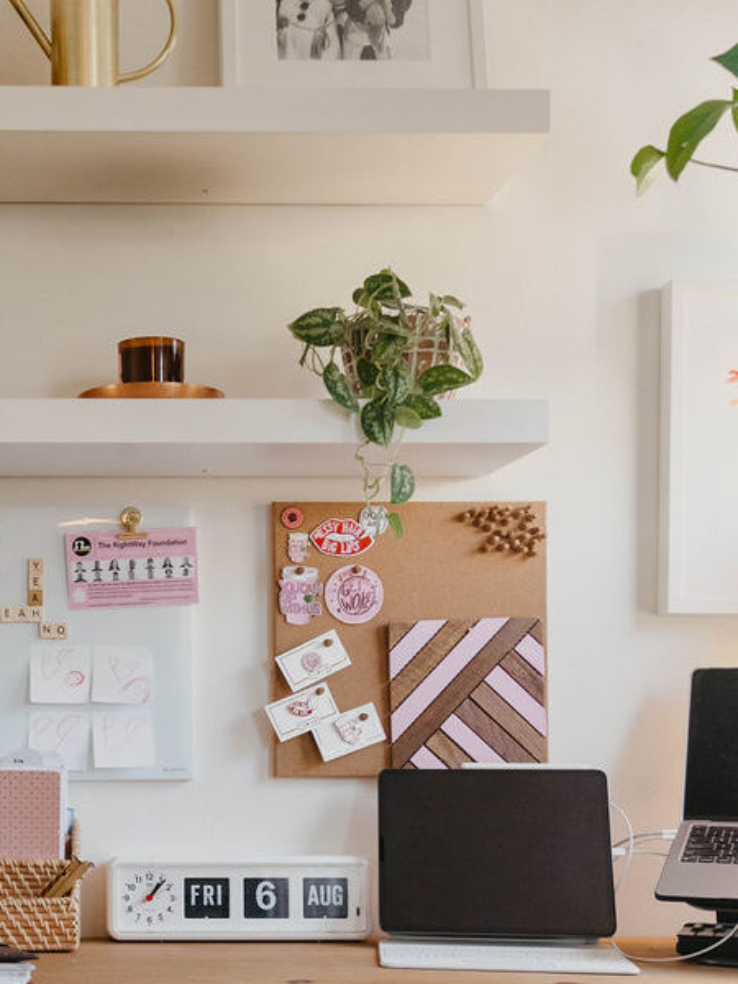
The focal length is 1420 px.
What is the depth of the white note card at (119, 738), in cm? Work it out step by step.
Opposite edges: (91, 738), (154, 738)
True span ~ 8.8 cm
Span in pixels = 154 - 91 = 63 px
Distance from the camera = focal length * true span / span in pixels = 1420 * 8.8 / 63 = 198.3 cm
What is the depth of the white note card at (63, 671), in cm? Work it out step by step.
Opposite edges: (28, 674), (91, 674)
True span ~ 8.8 cm
Span in pixels = 91 - 28 = 63 px
Distance from the camera = focal length * true span / span in pixels = 1420 * 8.8 / 63 = 198.3 cm
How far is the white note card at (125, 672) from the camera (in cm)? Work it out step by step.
Opposite edges: (91, 674), (153, 674)
True span ~ 8.7 cm
Span in pixels = 153 - 91 = 62 px
Distance from the camera = focal length * true span / span in pixels = 1420 * 8.7 / 62 = 199.3 cm
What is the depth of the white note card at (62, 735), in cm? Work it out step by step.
Opposite edges: (71, 707), (71, 771)
True span ~ 8.9 cm
Span in pixels = 771 - 707 = 64 px
Distance from the camera = focal length * true span / span in pixels = 1420 * 8.9 / 64 = 197.5 cm
